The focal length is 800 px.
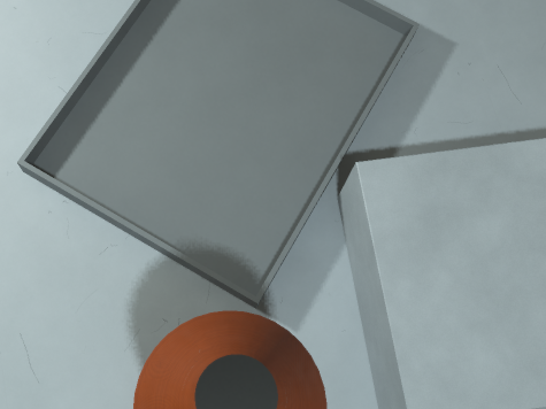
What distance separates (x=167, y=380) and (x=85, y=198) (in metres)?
0.294

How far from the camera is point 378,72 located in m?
0.675

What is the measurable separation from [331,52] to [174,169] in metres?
0.170

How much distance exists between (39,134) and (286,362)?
1.157 feet

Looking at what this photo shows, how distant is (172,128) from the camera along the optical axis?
64.5cm

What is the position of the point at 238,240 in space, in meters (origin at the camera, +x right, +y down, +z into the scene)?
(-0.027, 0.028, 0.622)

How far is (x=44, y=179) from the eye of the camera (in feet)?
1.998

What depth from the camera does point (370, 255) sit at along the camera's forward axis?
0.555 metres

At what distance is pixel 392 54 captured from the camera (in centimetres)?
68.1

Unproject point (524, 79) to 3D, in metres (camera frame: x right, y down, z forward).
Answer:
(0.215, -0.107, 0.687)

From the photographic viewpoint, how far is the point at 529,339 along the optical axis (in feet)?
1.747

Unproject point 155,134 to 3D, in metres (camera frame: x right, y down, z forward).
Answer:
(-0.095, -0.057, 0.643)

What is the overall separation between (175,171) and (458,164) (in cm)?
22.0

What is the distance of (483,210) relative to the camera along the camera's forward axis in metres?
0.556

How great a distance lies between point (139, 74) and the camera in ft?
2.156

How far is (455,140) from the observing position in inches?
26.18
